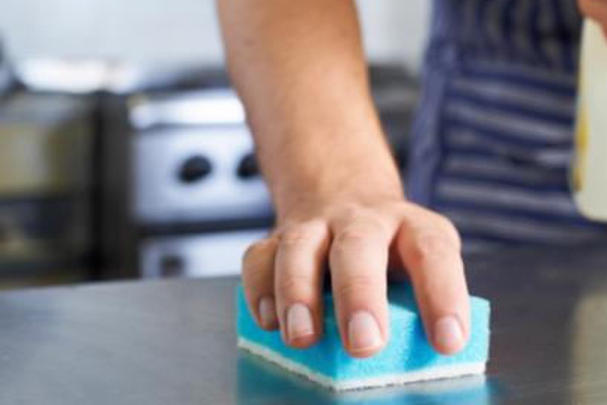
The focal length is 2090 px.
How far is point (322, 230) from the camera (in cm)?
94.0
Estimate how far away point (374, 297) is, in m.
0.88
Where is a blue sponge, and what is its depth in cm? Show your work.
Pixel: (379, 367)
Edge pixels: (239, 346), (486, 349)
Size in the image = sqrt((486 - 239)^2 + (349 - 346)^2) = 247 px
Real size: about 10.5 cm
Depth = focal length * real size / size in the image = 2090 * 10.5 / 247 = 88.8 cm
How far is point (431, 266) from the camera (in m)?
0.90
